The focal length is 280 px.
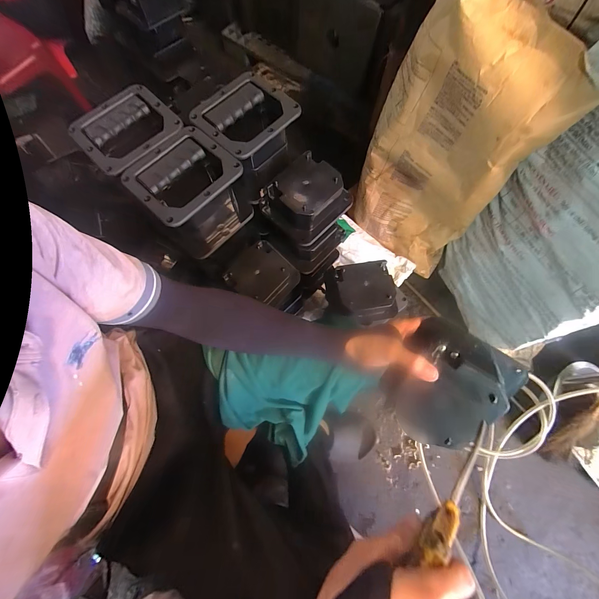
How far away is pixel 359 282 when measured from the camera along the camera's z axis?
570mm

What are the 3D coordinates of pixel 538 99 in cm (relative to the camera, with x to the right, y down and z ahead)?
(39.6, -33.1, 46.4)

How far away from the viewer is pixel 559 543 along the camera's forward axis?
74.4 cm

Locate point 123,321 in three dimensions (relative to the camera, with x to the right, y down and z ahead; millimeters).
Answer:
(-200, 24, 319)

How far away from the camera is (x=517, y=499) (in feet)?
2.58

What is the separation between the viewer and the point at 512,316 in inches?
27.85

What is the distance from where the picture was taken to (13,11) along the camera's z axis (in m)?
1.12

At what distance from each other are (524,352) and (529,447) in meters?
0.27

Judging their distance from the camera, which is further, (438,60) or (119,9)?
(119,9)

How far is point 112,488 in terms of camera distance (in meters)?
0.38

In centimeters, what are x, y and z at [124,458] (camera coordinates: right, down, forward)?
(-24.4, 22.1, 39.2)

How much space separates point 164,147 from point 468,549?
1.14 m

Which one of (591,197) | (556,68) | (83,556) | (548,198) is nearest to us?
(556,68)

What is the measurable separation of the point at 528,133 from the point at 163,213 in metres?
0.63

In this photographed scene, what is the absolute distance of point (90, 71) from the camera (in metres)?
1.25

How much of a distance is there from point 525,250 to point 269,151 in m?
0.60

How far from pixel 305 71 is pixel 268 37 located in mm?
237

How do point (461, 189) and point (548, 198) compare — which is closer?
point (548, 198)

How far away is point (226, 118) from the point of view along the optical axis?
0.47 meters

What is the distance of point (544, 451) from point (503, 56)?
0.91 m

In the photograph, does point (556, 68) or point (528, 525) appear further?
point (528, 525)

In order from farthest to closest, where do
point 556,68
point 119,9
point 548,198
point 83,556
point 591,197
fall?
point 119,9 → point 83,556 → point 548,198 → point 591,197 → point 556,68

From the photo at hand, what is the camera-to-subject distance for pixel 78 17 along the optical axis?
103.1 centimetres
